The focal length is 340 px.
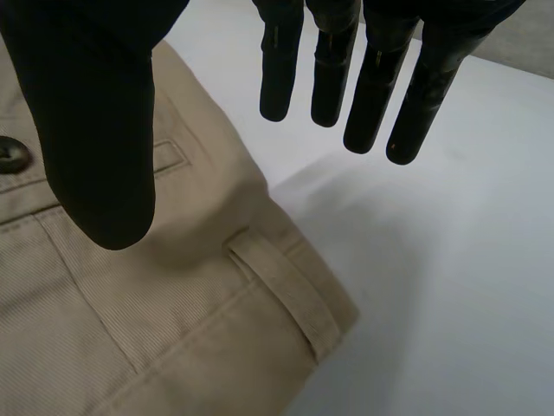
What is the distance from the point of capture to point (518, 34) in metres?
0.487

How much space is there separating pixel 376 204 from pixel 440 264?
2.96 inches

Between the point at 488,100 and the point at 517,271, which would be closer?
the point at 517,271

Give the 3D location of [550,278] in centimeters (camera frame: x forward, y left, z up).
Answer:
(25.9, -21.2, -5.6)

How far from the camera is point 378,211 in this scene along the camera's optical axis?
1.016ft

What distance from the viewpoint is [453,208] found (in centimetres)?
31.4

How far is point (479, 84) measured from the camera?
1.533 feet

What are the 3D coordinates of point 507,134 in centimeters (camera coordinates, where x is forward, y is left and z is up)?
(39.1, -27.0, 8.1)

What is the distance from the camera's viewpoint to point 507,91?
455mm

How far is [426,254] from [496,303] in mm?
59

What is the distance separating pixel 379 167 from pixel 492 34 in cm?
34.5

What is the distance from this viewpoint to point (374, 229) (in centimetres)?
29.6

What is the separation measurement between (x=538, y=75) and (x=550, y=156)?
20.4 centimetres

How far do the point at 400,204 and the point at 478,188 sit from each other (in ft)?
0.283

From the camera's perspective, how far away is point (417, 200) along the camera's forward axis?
12.62 inches

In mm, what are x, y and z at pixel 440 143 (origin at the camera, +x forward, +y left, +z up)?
(382, -187, 69)

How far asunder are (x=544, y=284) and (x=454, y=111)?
245 mm

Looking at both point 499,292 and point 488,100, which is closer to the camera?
point 499,292

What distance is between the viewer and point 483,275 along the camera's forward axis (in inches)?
10.40

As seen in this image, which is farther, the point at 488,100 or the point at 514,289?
the point at 488,100

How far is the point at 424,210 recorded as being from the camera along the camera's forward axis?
1.027 ft
